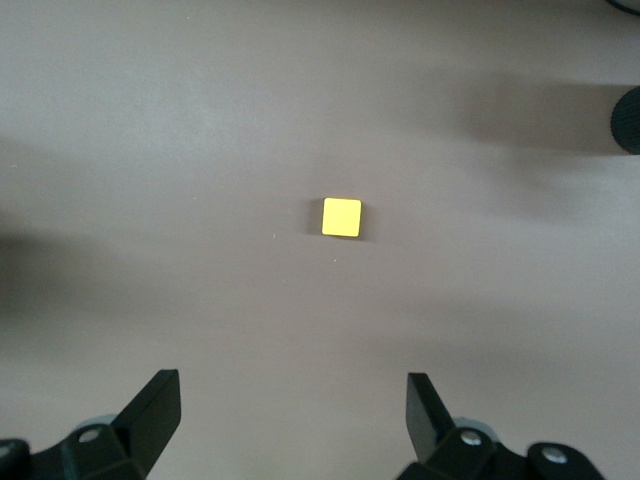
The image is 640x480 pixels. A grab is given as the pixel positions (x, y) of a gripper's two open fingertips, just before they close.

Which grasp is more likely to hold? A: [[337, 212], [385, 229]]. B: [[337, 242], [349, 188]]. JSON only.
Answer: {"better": "B", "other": "finger_hits_object"}

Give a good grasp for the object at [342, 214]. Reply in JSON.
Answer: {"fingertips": [[316, 214], [365, 217]]}

